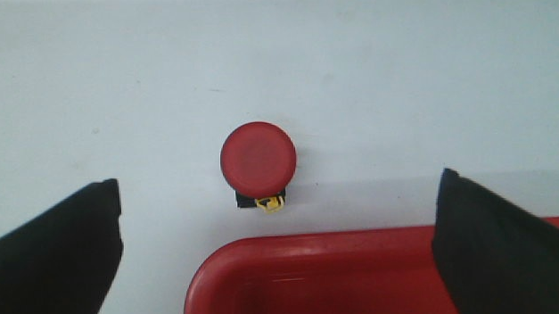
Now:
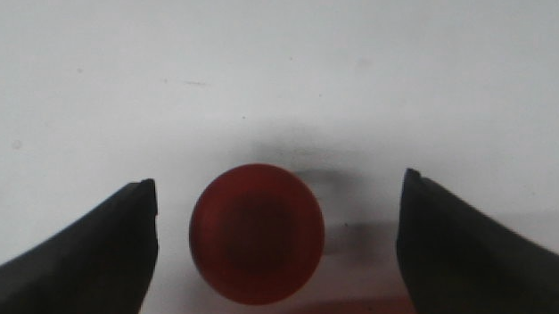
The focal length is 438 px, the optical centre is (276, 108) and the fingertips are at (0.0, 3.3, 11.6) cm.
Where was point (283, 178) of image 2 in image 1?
[272, 128]
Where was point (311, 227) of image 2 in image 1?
[288, 153]
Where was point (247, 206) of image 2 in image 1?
[253, 141]
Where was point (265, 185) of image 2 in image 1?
[262, 131]
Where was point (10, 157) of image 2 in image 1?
[90, 139]
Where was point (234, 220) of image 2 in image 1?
[246, 146]
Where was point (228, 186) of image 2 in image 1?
[241, 132]
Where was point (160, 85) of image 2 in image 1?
[192, 92]
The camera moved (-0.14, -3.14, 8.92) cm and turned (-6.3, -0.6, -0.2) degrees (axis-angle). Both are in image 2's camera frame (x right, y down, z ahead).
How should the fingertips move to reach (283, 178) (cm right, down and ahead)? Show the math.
In image 1: (272, 128)
Lens distortion: small
Corrected for the turn = (272, 128) rotated by (6.3, 0.6, 0.2) degrees = (277, 80)
Shift in y = 80 - 178 = -98 px
Pixels from centre = 80 - 108 = -28 px
Depth = (focal length * move down - pixels from centre * move ahead) / shift = (438 * (-3.14) - (-28) * 8.92) / (-98) = (-1375.32 - (-249.76)) / (-98) = -1125.56 / (-98) = 11.5 cm
Right of the camera = (x - centre x) * depth / focal length = (283 - 276) * 11.5 / 438 = 0.2 cm
Down from the camera = (y - centre y) * depth / focal length = (178 - 108) * 11.5 / 438 = 1.8 cm
Offset = (right, down, depth) - fingertips = (0.2, 1.8, 11.5) - (0.0, 3.3, 11.6) = (0.2, -1.5, -0.1) cm
Between the fingers? maybe
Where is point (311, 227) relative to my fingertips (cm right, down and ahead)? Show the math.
In image 1: (288, 153)
Lens distortion: small
Corrected for the turn = (288, 153) rotated by (6.3, 0.6, 0.2) degrees = (292, 105)
Shift in y = 105 - 227 = -122 px
Pixels from centre = 105 - 108 = -3 px
Depth = (focal length * move down - pixels from centre * move ahead) / shift = (438 * (-3.14) - (-3) * 8.92) / (-122) = (-1375.32 - (-26.76)) / (-122) = -1348.56 / (-122) = 11.1 cm
Right of the camera = (x - centre x) * depth / focal length = (311 - 276) * 11.1 / 438 = 0.9 cm
Down from the camera = (y - centre y) * depth / focal length = (227 - 108) * 11.1 / 438 = 3.0 cm
Offset = (right, down, depth) - fingertips = (0.9, 3.0, 11.1) - (0.0, 3.3, 11.6) = (0.9, -0.3, -0.5) cm
Between the fingers? yes
